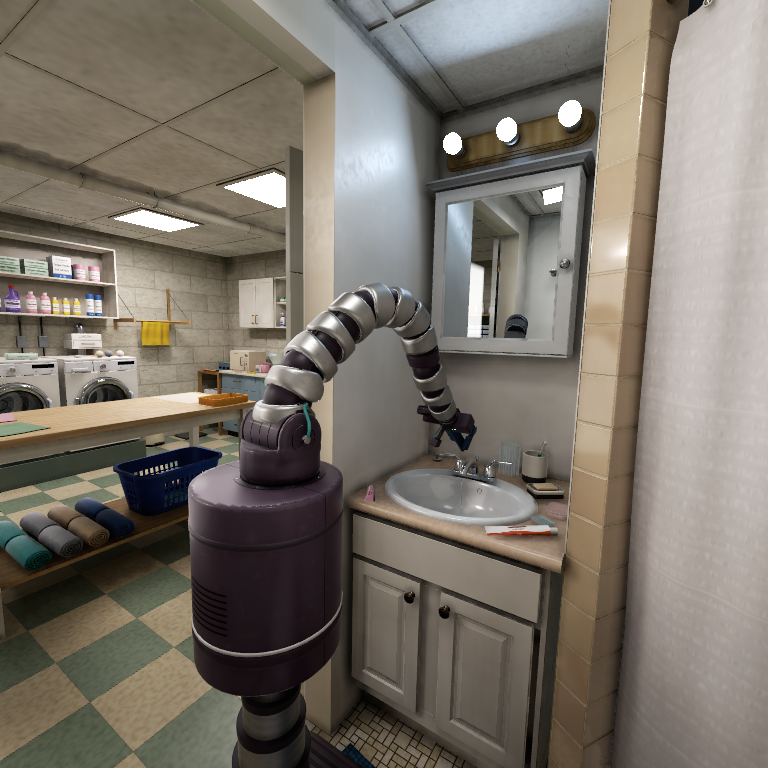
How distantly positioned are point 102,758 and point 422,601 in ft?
3.64

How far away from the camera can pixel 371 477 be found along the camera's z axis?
1.40 m

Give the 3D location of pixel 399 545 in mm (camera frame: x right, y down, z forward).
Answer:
(47, 486, 1199)

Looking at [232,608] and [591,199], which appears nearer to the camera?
[232,608]

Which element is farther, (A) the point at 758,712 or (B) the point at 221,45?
(B) the point at 221,45

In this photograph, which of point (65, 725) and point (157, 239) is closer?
point (65, 725)

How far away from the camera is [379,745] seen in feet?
4.23

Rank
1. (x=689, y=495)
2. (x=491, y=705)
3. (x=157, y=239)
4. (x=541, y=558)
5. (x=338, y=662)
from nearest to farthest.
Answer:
(x=689, y=495)
(x=541, y=558)
(x=491, y=705)
(x=338, y=662)
(x=157, y=239)

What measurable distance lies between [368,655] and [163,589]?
1315mm

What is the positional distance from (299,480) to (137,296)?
15.737ft

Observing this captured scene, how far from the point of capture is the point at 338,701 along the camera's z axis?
1.34 meters

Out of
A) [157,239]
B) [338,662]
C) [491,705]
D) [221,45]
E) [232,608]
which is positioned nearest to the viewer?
[232,608]

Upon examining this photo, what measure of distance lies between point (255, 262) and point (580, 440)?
5.06 metres

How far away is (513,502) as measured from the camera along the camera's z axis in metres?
1.29

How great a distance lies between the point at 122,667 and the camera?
156.6cm

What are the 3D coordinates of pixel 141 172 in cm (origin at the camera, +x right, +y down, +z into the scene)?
(-158.3, -138.1, 260.4)

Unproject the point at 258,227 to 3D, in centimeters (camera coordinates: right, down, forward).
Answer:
(-116.6, -145.4, 370.5)

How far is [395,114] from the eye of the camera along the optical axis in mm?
1335

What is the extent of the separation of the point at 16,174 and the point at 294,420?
3.36 meters

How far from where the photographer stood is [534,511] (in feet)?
3.87

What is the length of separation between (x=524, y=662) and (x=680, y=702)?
32.8 centimetres

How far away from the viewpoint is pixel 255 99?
1.76 meters

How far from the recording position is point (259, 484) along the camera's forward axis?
74.3 cm
